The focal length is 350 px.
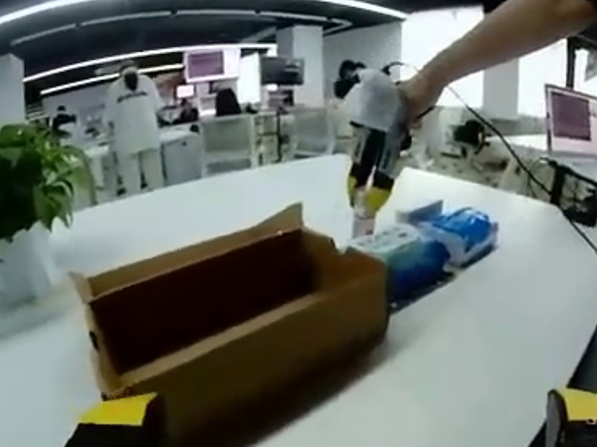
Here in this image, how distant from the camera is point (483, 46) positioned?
343 millimetres

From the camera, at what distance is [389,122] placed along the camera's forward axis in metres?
0.43

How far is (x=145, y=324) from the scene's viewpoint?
0.36m

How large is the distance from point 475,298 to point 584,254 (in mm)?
317

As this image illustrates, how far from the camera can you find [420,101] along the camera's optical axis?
0.44m

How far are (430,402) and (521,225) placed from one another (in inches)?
21.55

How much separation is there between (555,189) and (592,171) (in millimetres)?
318

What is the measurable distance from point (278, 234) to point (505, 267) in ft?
1.20

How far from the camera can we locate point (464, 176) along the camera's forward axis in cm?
388.2

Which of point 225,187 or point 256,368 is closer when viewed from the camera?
point 256,368

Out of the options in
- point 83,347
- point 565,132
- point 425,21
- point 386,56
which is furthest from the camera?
point 386,56

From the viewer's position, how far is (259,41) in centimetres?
658.8

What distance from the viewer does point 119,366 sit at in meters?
0.33

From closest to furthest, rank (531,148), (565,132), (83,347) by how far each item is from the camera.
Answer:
(83,347)
(565,132)
(531,148)

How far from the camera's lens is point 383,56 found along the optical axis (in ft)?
18.69

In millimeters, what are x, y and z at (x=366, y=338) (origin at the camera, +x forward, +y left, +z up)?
(350, -72, -124)

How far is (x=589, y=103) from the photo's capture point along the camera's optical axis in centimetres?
83.5

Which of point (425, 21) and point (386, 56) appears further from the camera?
point (386, 56)

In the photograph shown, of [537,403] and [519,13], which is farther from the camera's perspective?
[519,13]

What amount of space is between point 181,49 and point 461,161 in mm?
5534

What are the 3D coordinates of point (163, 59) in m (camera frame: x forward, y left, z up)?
(5.820, 2.715, 3.185)

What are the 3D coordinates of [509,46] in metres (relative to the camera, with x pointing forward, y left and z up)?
(0.321, -0.245, 0.224)

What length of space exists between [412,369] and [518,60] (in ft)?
17.56
